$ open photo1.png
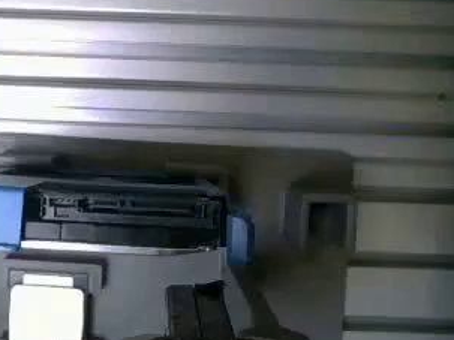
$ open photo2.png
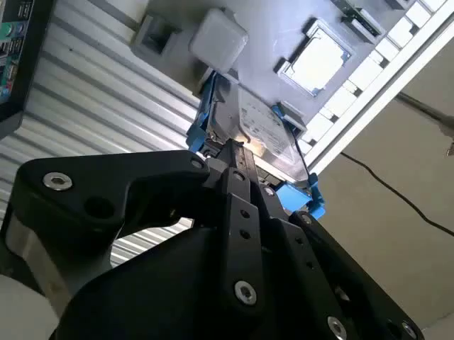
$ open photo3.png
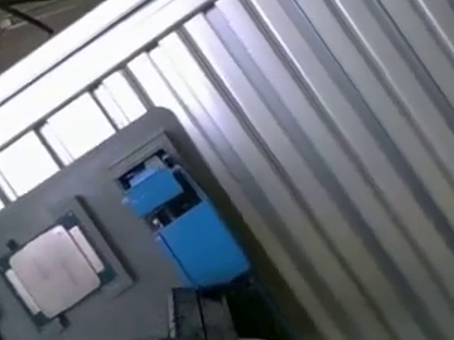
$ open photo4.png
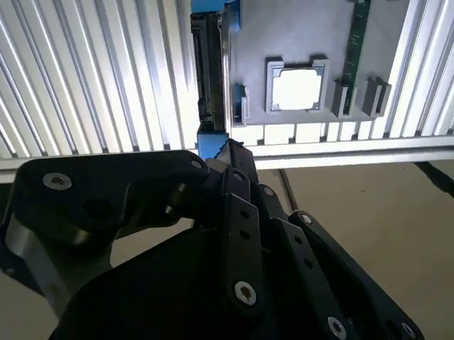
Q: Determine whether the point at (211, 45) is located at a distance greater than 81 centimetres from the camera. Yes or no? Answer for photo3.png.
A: No.
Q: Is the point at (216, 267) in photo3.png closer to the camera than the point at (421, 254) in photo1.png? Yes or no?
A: Yes.
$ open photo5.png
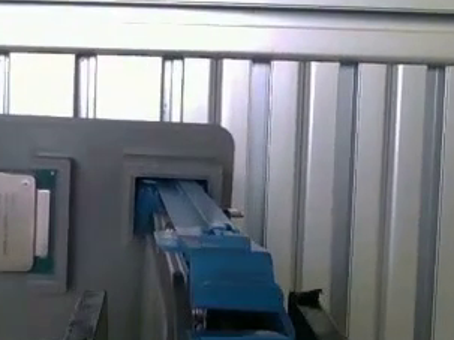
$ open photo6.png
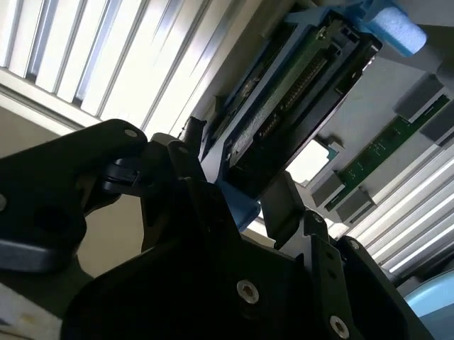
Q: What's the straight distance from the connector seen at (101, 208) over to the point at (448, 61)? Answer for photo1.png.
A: Approx. 25.6 centimetres.
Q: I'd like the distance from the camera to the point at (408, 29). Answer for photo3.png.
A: Approx. 36.0 centimetres.
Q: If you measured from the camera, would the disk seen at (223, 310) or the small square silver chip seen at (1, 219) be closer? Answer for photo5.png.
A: The disk.
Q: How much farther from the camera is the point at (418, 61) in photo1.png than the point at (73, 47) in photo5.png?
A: 10.7 centimetres.
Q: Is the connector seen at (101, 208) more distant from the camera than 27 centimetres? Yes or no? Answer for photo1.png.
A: No.
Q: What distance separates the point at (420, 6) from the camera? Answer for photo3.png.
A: Approx. 36.0 centimetres.
